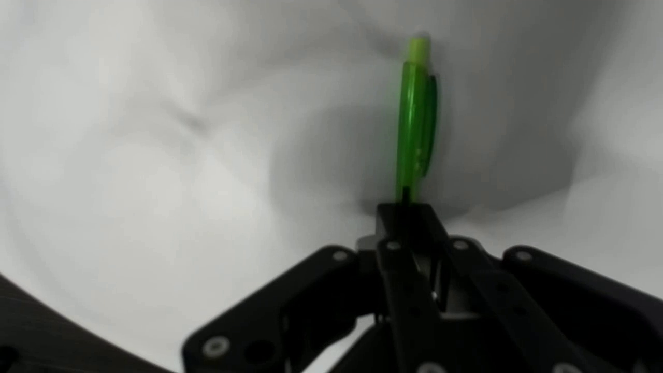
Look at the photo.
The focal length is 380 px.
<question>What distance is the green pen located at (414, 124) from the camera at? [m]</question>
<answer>The green pen located at (414, 124) sits about 0.16 meters away.</answer>
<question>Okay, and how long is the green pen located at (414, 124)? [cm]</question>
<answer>close to 7 centimeters</answer>
